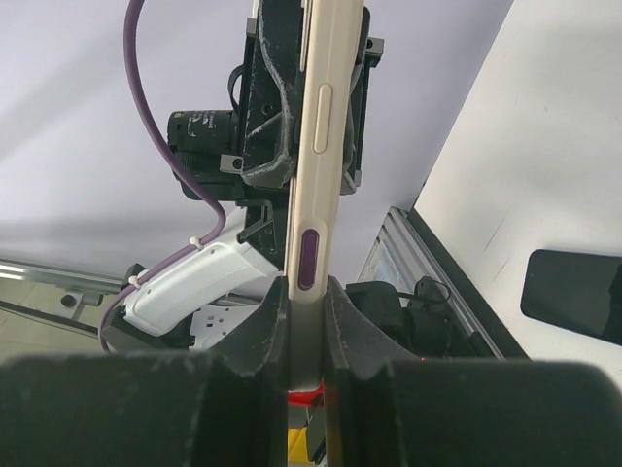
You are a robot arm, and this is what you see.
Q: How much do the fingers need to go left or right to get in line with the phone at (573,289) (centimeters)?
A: 24.0 right
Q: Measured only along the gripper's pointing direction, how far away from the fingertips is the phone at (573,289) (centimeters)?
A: 10.0
